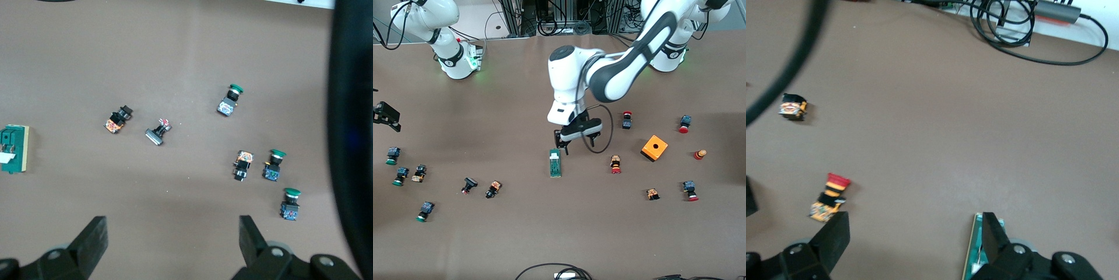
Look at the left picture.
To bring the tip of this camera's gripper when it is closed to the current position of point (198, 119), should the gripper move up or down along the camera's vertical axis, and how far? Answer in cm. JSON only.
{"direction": "up", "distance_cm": 11.7}

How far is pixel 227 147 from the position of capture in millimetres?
602

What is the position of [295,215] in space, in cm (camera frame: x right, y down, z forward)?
(28.1, 19.3, 58.3)

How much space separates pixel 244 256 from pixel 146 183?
49.3 cm

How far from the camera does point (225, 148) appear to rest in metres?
0.602

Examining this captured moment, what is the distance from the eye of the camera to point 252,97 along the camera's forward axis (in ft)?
1.963

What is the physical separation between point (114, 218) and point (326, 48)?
28.70 inches

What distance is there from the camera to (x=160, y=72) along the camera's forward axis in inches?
23.45

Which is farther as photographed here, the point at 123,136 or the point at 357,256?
the point at 123,136

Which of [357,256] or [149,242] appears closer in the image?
[357,256]

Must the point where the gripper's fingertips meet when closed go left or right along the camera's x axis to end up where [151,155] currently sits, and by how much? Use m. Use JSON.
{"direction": "left", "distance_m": 0.085}

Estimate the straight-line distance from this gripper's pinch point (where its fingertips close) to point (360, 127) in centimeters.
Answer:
23.4

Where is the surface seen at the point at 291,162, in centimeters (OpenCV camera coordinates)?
(27.9, 5.8, 60.3)

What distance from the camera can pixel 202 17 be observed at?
0.592m

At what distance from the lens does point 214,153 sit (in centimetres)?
60.2

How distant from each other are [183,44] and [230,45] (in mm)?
125

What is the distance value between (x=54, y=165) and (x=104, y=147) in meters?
0.144

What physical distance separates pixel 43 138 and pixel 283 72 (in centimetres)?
66.5

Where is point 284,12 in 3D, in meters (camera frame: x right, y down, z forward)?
(0.256, -0.342, 0.592)

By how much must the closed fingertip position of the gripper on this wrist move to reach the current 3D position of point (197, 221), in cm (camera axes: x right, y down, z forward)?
(3.6, 15.7, 44.3)

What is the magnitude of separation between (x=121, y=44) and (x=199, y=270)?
644mm

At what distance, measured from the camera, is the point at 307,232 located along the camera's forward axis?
60.8 cm

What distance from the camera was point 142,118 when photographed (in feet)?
1.965

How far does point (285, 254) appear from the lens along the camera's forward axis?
0.102 metres
